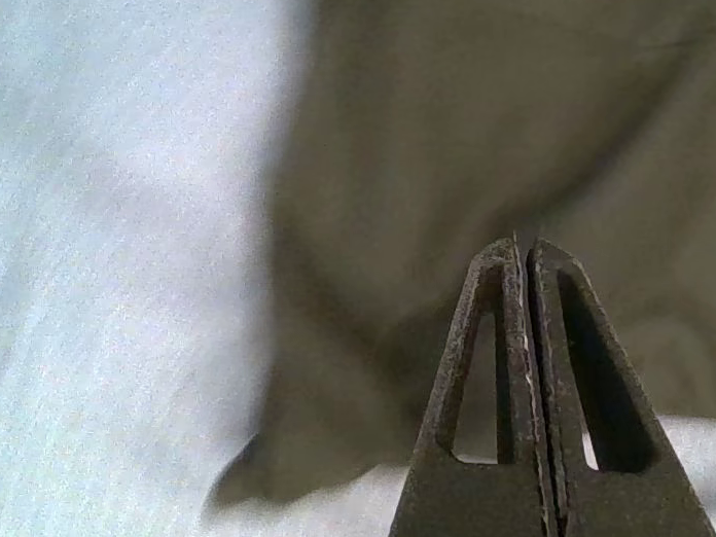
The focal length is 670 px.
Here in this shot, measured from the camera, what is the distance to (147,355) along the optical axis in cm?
21.5

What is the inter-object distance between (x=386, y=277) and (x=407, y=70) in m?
0.062

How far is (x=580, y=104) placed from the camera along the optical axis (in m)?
0.201

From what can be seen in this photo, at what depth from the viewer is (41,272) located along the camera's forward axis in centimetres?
21.0

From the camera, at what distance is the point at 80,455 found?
8.70 inches

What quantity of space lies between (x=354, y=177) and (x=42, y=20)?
9.3cm

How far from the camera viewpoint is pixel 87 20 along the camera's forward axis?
0.197m

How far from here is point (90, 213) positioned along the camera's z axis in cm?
20.7

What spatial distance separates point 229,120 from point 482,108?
7.4 cm

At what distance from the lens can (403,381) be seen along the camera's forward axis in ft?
0.694

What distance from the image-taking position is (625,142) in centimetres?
20.0

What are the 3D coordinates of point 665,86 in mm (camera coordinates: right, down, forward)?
(97, -58, 199)

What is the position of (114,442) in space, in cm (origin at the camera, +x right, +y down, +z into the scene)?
(-7.4, 5.4, 22.0)

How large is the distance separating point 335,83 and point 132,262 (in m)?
0.080

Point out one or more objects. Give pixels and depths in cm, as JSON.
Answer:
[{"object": "wrinkled cloth", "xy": [629, 160], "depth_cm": 19.8}]
